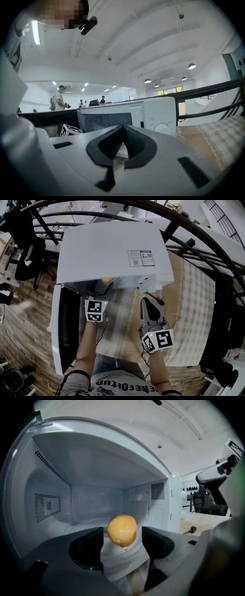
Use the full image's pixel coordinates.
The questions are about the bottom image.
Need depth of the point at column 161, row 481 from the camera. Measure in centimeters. 18.6 cm
